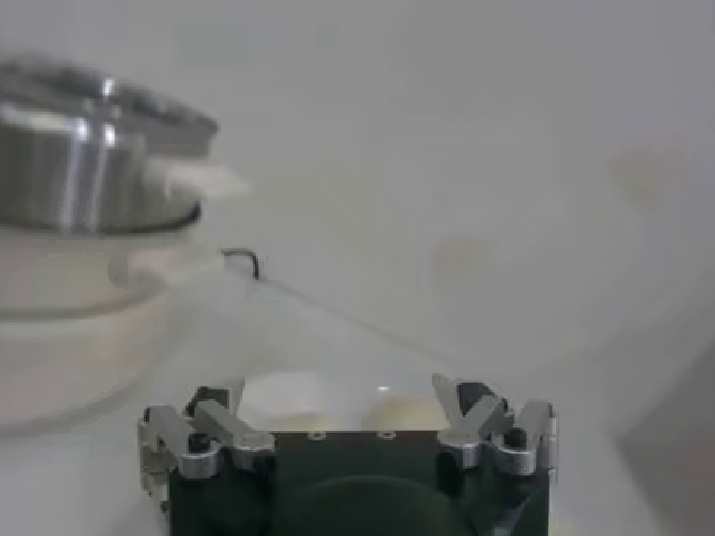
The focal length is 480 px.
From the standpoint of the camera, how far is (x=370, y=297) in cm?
71.7

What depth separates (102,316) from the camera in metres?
0.301

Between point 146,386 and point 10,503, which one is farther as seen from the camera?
point 146,386

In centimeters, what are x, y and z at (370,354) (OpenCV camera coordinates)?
(1.6, 11.5, 63.6)

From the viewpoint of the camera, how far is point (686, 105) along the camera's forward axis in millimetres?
617

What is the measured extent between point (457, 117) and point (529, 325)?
30.4 cm

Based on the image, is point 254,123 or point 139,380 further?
point 254,123

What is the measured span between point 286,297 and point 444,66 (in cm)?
38.3

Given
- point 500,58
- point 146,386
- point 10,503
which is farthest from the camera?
point 500,58

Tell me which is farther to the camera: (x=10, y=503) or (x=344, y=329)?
(x=344, y=329)

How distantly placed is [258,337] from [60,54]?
1.937 feet

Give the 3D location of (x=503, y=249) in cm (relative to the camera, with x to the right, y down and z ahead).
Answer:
(19.9, -2.5, 68.1)

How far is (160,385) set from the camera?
0.390m

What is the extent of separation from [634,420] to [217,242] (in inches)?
25.66

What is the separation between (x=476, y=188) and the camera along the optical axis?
67.2cm

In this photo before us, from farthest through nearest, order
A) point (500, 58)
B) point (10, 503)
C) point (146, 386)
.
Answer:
point (500, 58), point (146, 386), point (10, 503)

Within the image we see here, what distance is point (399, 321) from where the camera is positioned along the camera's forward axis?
716 mm

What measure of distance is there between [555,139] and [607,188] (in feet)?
0.305

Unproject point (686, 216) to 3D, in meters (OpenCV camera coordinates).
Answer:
(0.414, -0.065, 0.637)

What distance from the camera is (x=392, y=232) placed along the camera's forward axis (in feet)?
2.297

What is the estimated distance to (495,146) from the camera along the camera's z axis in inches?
25.92

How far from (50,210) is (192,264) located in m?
0.097

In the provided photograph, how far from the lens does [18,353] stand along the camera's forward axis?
0.263 m
